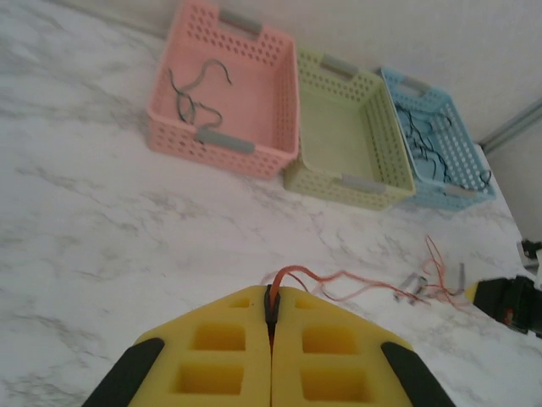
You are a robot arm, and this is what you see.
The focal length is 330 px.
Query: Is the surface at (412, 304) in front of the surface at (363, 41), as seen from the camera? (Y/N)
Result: Y.
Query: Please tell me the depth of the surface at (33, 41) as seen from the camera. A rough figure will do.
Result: About 49 cm.
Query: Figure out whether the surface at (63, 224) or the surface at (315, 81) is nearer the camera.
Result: The surface at (63, 224).
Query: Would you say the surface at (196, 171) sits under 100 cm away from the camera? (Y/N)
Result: Y.
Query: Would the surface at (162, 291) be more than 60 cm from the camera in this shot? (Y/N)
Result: N.
